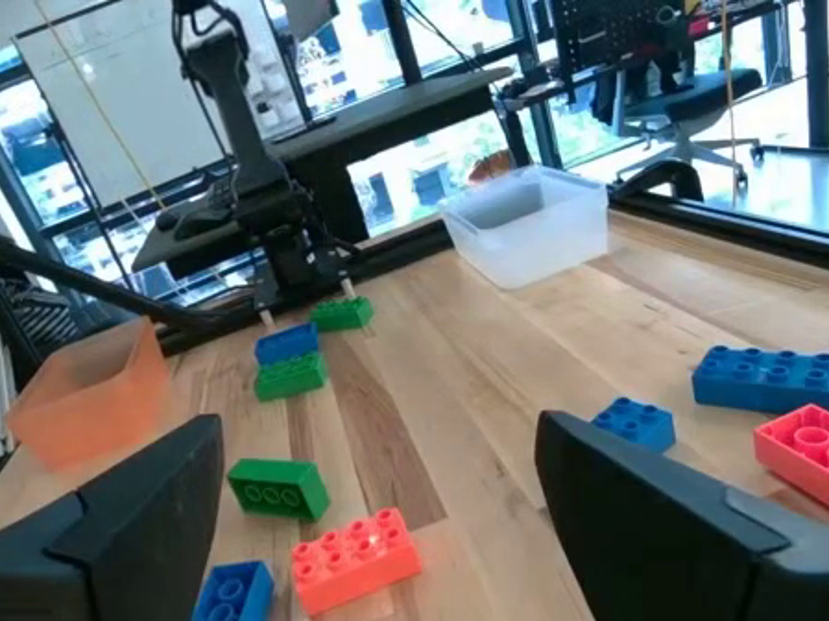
> quick one: does the blue block at (x=754, y=379) move right or left to get to the green block at (x=277, y=487)?
A) left
B) right
A)
> pick one, left or right: which side of the blue block at (x=754, y=379) is the red block at (x=360, y=557) on in the picture?
A) left
B) right
A)
> Which vertical direction in the frame gets the red block at (x=360, y=557) over to the blue block at (x=754, y=379)?
A) down
B) up
B)
> Moving the green block at (x=277, y=487) toward the blue block at (x=754, y=379): up or down, as seen in the picture?
A) up
B) down
A)
> width of the red block at (x=360, y=557) more than 7 cm?
A) Yes
B) No
B)
